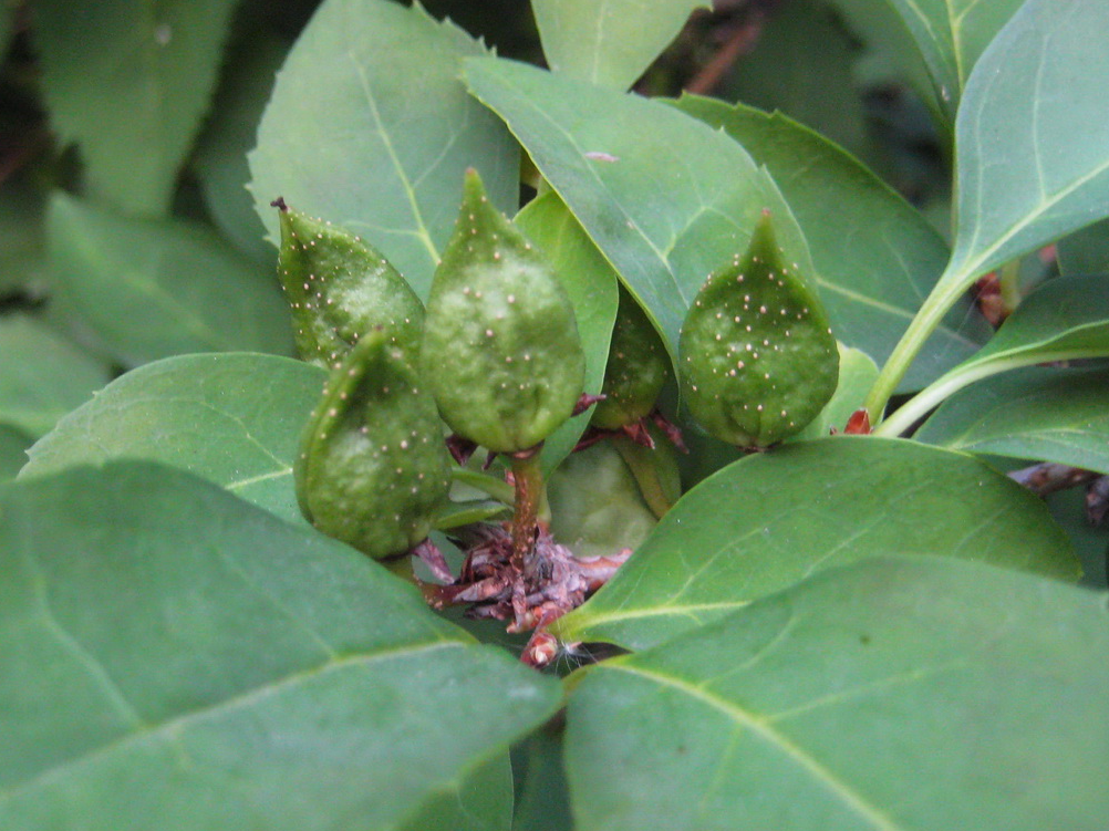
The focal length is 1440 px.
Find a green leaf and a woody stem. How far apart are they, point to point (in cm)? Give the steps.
Green leaf: at (816, 532), depth: about 8.6 cm
Woody stem: at (526, 502), depth: about 9.0 cm
Difference in the image plane: about 1.7 cm
Depth difference = 9.0 - 8.6 = 0.4 cm
Straight-line distance = sqrt(difference in the image plane^2 + depth difference^2) = sqrt(1.7^2 + 0.4^2) = 1.7 cm
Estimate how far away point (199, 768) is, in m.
0.07
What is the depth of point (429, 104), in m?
0.11
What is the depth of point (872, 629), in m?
0.07
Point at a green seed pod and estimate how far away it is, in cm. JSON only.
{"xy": [499, 332], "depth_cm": 8.0}
